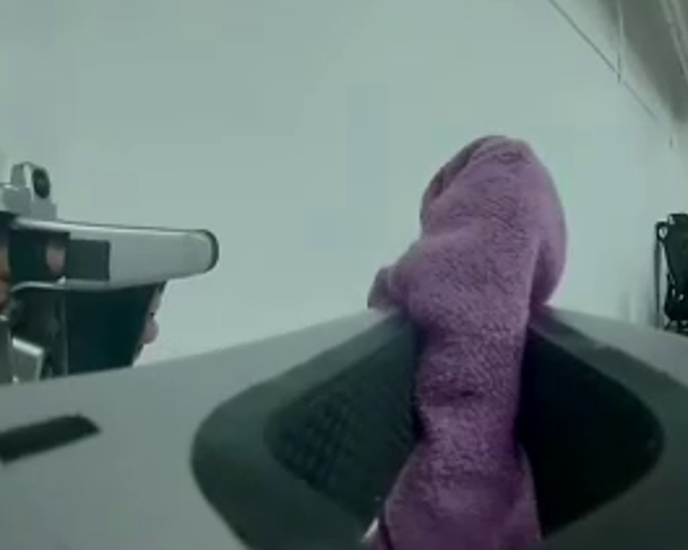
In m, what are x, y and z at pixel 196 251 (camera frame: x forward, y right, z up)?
(0.220, -0.078, 0.010)

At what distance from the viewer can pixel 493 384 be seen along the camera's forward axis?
0.091m

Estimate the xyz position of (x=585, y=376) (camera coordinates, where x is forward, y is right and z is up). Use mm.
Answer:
(73, 46, -24)

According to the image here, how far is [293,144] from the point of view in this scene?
67.3cm

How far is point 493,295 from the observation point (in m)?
0.090

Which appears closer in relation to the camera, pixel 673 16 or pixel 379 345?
pixel 379 345

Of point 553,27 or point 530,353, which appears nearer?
point 530,353

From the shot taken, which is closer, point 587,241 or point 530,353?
point 530,353

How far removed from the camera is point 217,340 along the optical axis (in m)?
0.653

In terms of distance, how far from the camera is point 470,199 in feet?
0.314

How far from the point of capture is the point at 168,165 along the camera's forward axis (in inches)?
22.00

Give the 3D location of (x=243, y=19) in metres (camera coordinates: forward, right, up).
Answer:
(0.564, -0.188, 0.391)

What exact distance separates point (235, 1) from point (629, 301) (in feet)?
8.920

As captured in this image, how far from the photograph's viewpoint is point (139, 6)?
0.473 m

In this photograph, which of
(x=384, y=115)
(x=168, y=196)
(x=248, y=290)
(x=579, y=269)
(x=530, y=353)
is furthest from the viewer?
(x=579, y=269)

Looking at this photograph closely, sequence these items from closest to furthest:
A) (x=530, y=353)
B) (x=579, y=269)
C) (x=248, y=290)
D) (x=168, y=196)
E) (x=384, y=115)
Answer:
(x=530, y=353) → (x=168, y=196) → (x=248, y=290) → (x=384, y=115) → (x=579, y=269)

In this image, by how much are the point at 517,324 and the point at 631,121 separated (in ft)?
9.762

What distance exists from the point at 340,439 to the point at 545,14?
173.8 centimetres

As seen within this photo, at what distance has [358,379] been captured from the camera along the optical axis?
87mm

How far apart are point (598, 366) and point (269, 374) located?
0.064 metres

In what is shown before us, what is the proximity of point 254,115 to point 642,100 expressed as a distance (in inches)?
126.16

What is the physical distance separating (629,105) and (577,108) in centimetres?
115.1

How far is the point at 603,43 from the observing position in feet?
5.511
